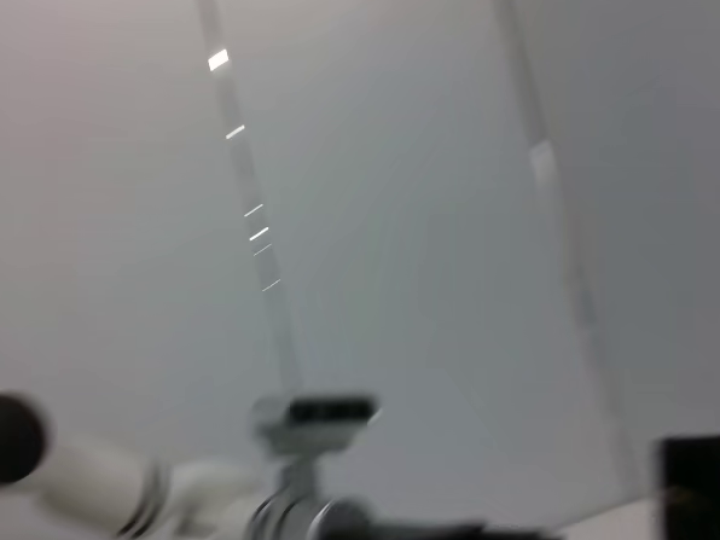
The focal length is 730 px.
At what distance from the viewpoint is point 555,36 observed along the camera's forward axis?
0.86 meters

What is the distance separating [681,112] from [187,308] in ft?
1.87

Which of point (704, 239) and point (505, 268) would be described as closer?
point (704, 239)

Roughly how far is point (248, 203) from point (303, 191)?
71mm

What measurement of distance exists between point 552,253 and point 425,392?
10.03 inches

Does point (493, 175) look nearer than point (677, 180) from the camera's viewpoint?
No

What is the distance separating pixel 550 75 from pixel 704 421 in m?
0.43

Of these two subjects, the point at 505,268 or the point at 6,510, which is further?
the point at 505,268

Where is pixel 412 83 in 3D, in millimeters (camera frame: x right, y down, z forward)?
(70, -246, 969)

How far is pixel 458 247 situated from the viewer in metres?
0.95

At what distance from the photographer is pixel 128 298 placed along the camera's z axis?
33.23 inches

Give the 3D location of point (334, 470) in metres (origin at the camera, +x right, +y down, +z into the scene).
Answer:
(-0.031, 0.242, 0.883)

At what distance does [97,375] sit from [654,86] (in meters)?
0.67

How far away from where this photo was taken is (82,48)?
86.7 cm

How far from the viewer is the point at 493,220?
967 mm

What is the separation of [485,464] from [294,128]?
1.601 feet

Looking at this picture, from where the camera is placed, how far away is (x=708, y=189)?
27.55 inches

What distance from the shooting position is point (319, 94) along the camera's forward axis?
939mm

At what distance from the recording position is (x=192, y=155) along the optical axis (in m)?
0.89

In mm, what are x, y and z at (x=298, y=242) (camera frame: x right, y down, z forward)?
(-76, -35, 909)

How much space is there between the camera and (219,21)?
0.92 m
